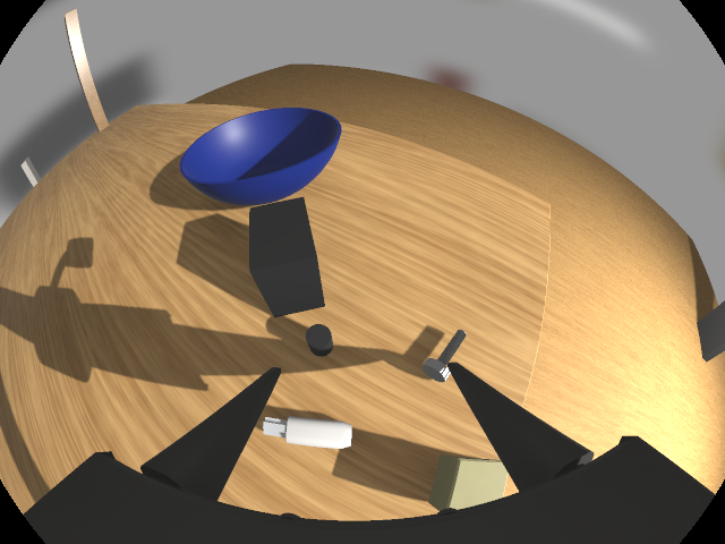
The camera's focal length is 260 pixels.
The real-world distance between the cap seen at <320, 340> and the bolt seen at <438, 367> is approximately 7.8 cm.
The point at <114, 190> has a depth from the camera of 29.7 cm.
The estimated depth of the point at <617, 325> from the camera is 97.8 cm.
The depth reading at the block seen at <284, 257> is 14.6 cm.
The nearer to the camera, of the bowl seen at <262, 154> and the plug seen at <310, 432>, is the plug.
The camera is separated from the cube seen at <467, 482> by 9.9 cm.
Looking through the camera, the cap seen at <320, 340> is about 16.1 cm away.
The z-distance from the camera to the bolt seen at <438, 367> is 15.4 cm.
